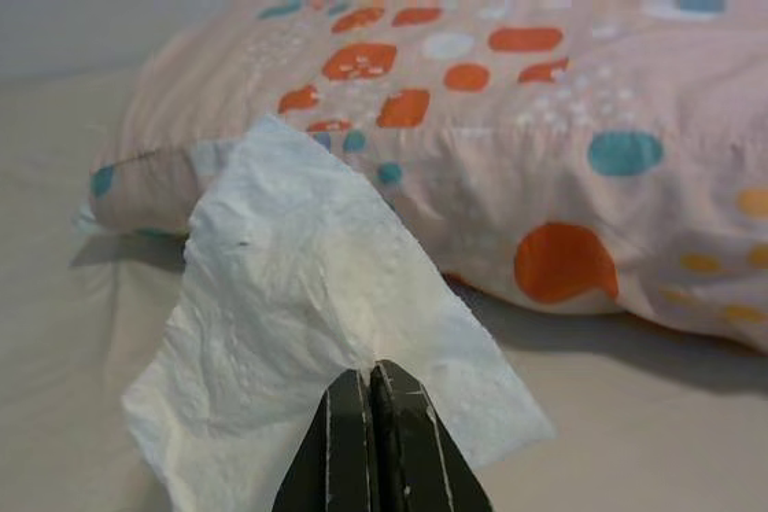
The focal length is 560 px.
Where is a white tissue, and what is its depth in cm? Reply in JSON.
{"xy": [309, 287], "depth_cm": 13.1}
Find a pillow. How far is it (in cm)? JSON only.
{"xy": [571, 154], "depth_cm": 27.2}
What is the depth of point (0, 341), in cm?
44.8
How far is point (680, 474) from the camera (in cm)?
28.7
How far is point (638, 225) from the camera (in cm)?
26.5
